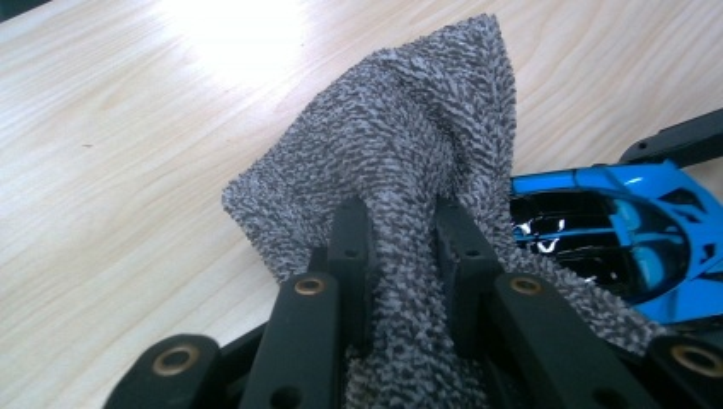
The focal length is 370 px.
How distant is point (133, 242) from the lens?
166 mm

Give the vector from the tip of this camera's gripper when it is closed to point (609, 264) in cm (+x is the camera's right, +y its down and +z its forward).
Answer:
(7.7, 1.4, 1.5)

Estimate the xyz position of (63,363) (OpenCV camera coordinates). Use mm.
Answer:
(-117, 63, 144)

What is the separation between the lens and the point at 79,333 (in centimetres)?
14.9

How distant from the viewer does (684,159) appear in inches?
6.02

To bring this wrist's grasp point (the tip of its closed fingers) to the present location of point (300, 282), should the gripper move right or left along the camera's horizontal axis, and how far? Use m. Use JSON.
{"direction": "left", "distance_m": 0.021}

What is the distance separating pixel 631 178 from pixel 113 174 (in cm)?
23.3

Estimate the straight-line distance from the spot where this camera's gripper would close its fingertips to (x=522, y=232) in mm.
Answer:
52

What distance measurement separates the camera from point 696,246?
0.440 ft

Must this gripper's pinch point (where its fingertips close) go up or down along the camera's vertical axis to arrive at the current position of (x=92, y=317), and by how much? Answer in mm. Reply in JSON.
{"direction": "down", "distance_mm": 39}

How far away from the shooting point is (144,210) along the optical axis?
0.173m

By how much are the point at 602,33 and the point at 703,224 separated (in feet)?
0.439

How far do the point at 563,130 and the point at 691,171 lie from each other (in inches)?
2.34

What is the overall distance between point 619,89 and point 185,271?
237 mm

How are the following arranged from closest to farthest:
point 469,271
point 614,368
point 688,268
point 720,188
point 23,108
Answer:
point 614,368
point 469,271
point 688,268
point 720,188
point 23,108

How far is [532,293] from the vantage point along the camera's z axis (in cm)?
6.5

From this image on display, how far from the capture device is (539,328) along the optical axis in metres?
0.057

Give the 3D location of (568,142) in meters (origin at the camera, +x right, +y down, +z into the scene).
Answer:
(0.103, -0.031, 0.183)

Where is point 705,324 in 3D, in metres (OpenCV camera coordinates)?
(0.113, 0.040, 0.121)

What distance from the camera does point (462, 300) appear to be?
0.072 m

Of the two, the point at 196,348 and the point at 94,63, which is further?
the point at 94,63

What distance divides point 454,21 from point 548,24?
0.056 metres

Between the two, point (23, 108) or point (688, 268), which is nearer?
point (688, 268)

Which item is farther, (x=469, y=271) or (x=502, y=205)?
(x=502, y=205)

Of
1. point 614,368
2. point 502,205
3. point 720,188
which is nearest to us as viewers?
point 614,368

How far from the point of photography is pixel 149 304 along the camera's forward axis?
15.4 centimetres

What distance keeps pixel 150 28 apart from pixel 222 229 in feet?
0.500
